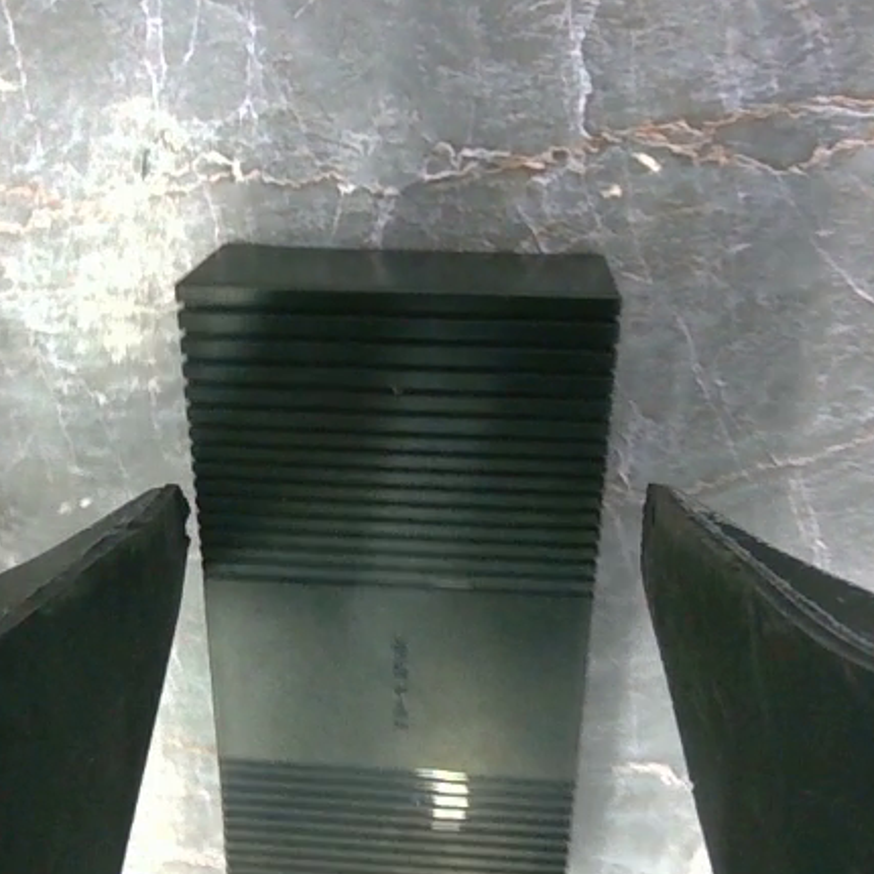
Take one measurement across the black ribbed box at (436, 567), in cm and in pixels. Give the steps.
Physical span ≈ 6.4 cm
Opposite edges: (206, 567), (594, 567)
Span in the image = 594 − 206 = 388 px
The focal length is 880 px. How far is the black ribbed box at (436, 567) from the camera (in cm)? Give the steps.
Distance from the camera = focal length × physical span ÷ span in the image = 880 × 6.4 ÷ 388 = 14.5 cm
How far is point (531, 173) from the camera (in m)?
0.15
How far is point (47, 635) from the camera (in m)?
0.09
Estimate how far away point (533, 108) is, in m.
0.14
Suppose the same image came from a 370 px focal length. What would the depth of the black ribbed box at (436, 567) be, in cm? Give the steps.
Distance from the camera = focal length × physical span ÷ span in the image = 370 × 6.4 ÷ 388 = 6.1 cm
